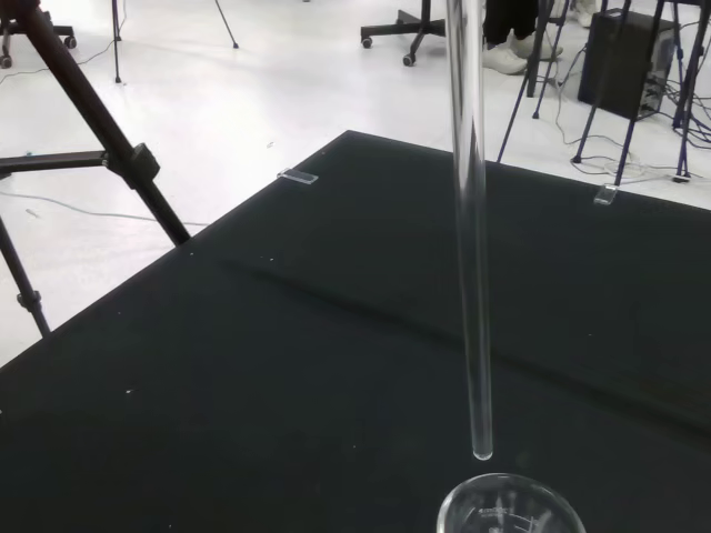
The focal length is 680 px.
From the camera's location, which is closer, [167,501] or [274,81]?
[167,501]

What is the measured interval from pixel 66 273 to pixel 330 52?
202.6cm

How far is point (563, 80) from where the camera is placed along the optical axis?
9.989ft

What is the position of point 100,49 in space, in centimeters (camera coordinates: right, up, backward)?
(-132.5, 112.3, -351.6)

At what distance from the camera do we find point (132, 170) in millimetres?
650

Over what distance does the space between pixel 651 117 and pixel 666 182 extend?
58.6 centimetres

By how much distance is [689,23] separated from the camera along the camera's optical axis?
2.811m

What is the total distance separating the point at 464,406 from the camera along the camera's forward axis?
498 millimetres

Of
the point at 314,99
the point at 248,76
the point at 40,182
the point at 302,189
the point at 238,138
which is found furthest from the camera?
the point at 248,76

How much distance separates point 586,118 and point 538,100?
0.233 metres

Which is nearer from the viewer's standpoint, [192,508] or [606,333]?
[192,508]

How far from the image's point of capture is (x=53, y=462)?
18.11 inches

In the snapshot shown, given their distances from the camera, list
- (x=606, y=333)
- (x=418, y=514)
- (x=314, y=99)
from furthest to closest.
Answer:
(x=314, y=99) → (x=606, y=333) → (x=418, y=514)

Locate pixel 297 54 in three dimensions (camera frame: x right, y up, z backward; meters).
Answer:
(-0.308, 1.067, -3.411)

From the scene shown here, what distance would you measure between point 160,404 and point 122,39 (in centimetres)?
357.8

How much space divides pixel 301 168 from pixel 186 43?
9.978 feet

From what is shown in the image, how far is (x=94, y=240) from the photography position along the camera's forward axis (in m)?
2.007

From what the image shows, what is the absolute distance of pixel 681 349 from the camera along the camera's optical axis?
54.9 cm

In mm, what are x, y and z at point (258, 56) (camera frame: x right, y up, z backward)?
(-501, 1057, -3398)

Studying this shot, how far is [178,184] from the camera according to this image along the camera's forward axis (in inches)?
91.24

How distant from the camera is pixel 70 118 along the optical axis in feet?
9.004

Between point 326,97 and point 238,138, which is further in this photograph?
point 326,97

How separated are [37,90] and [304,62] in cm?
120.8
